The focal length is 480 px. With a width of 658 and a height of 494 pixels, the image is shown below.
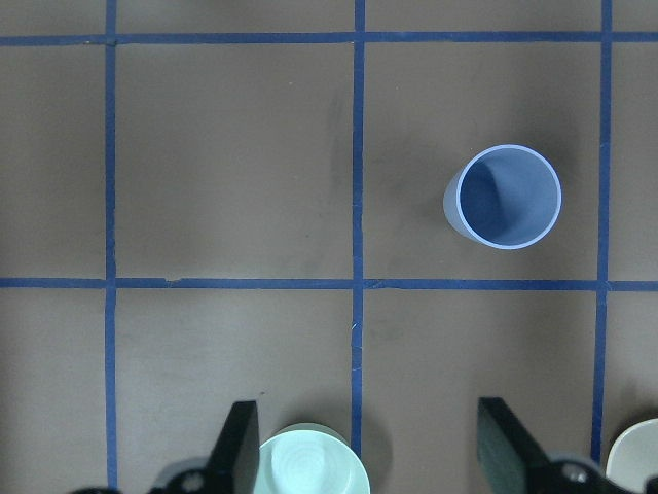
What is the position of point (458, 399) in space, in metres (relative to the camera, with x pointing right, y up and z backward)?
(0.125, -0.150, -0.471)

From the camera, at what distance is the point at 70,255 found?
47.4cm

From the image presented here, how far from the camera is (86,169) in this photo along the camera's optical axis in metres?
0.47

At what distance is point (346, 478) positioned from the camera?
0.47 meters

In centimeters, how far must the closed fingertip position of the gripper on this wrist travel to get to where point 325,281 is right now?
31.0

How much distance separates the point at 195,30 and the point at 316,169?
0.581ft

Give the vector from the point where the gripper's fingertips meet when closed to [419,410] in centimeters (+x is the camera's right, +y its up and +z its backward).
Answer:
(7.6, -10.3, -31.2)

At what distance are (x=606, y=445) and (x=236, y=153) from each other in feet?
1.51

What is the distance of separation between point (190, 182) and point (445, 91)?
0.26 m

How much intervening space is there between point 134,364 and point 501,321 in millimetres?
365

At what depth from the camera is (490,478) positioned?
141mm

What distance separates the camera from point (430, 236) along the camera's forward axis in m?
0.47

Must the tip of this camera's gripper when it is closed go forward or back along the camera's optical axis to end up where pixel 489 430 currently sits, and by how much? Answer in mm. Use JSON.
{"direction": "back", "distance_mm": 20}

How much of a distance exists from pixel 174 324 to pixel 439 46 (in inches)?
14.68

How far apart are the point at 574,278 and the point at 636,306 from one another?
0.07 metres

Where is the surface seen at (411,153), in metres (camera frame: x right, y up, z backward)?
(0.078, 0.090, -0.462)

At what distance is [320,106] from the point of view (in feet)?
1.51

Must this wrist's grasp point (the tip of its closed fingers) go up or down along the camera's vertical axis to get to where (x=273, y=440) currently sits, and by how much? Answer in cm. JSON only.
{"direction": "down", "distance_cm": 12.9}

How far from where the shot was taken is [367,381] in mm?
472

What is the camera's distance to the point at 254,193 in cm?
46.7

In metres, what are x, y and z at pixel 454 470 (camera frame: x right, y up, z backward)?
(0.123, -0.222, -0.474)

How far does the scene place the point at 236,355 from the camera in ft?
1.55
